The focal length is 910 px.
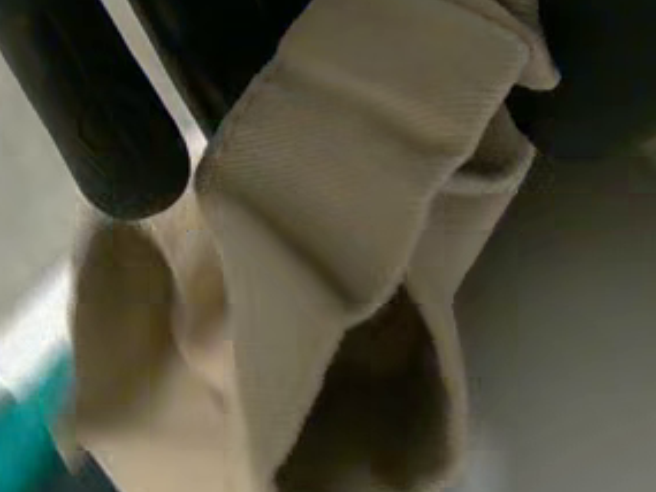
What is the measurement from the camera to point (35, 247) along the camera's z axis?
0.646 m

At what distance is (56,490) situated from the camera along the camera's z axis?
0.347 meters

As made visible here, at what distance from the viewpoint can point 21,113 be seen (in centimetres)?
62.6

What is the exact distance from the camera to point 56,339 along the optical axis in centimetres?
55.1

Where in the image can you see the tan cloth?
(348,237)
